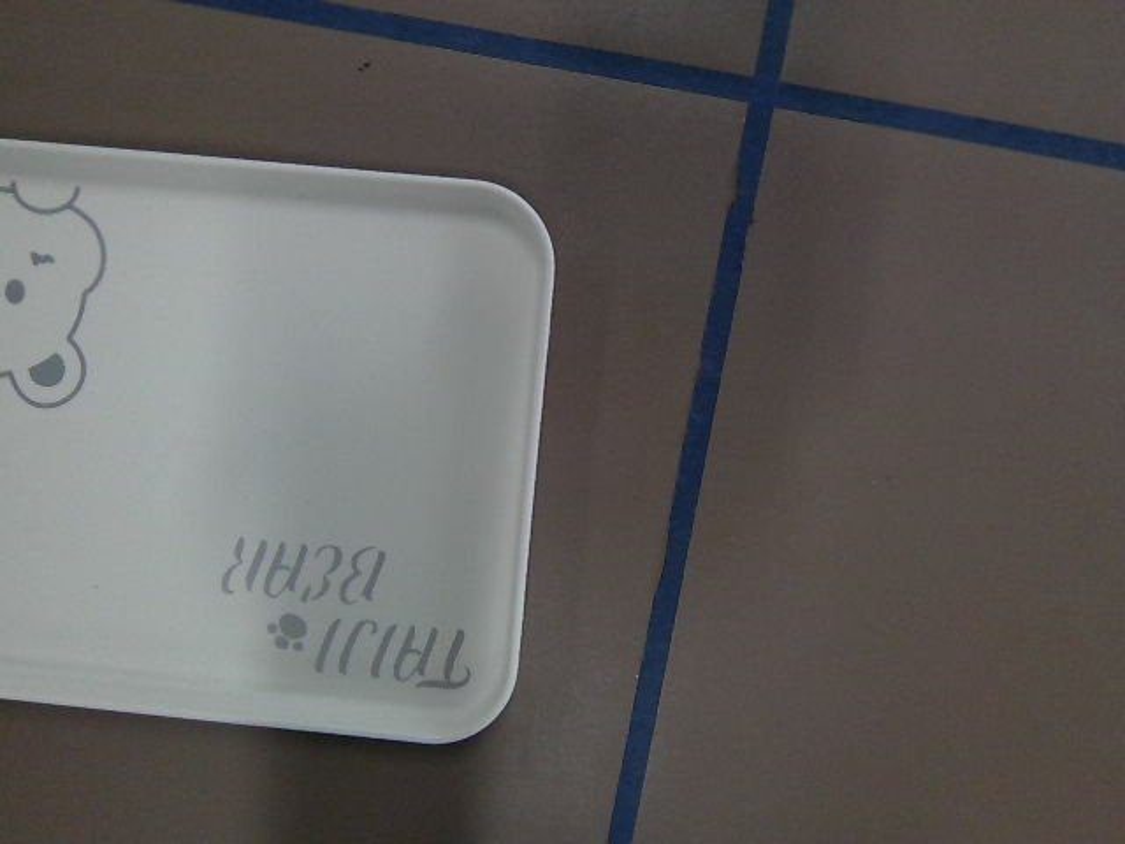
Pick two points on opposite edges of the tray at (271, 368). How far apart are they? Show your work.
Actual span ~ 22.7 cm
Opposite edges: (232, 721), (280, 164)
Span in the image = sqrt((280 - 232)**2 + (721 - 164)**2) = 559 px
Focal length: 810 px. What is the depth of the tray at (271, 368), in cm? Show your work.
Distance = focal length * actual span / span in the image = 810 * 22.7 / 559 = 32.9 cm
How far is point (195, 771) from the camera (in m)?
0.339
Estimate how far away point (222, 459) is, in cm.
33.3
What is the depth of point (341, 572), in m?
0.334
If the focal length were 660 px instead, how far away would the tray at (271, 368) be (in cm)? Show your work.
Distance = focal length * actual span / span in the image = 660 * 22.7 / 559 = 26.8 cm
